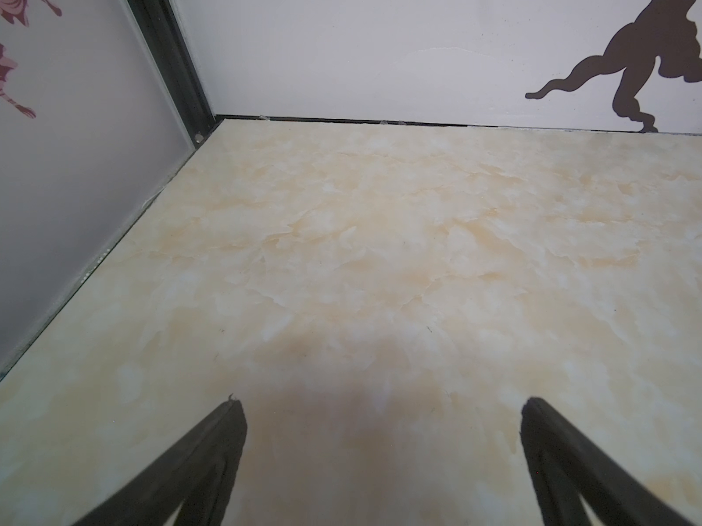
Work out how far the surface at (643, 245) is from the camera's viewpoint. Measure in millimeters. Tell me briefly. Seen from the camera, the surface at (643, 245) lies at a depth of 236 mm.
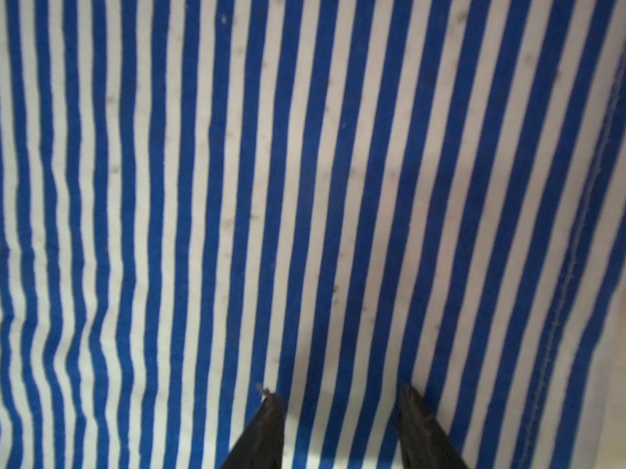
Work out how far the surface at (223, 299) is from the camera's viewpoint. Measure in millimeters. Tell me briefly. Seen from the camera, the surface at (223, 299) lies at a depth of 101 mm.
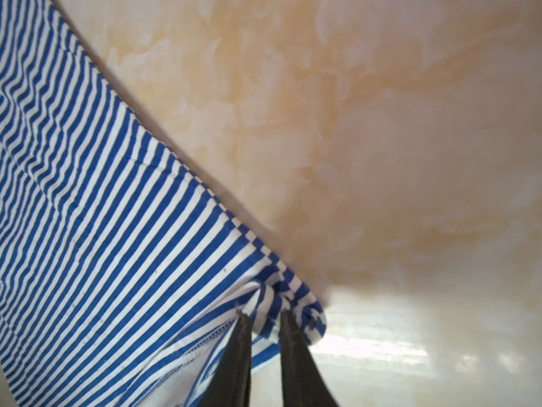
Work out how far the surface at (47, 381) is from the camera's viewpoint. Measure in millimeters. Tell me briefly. Seen from the camera, the surface at (47, 381) lies at a depth of 234 mm.
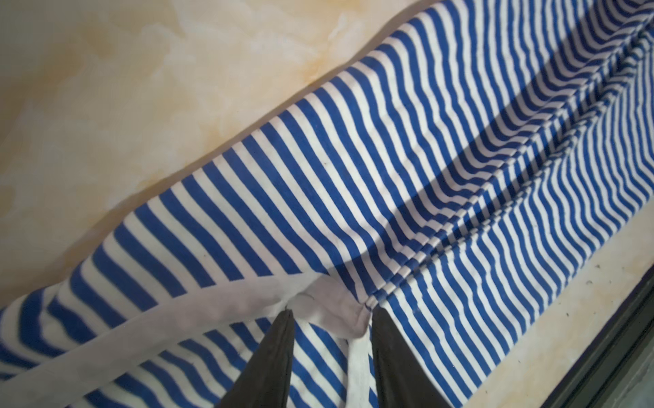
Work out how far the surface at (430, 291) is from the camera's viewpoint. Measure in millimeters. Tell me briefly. Seen from the camera, the surface at (430, 291) lies at a depth of 131 mm.
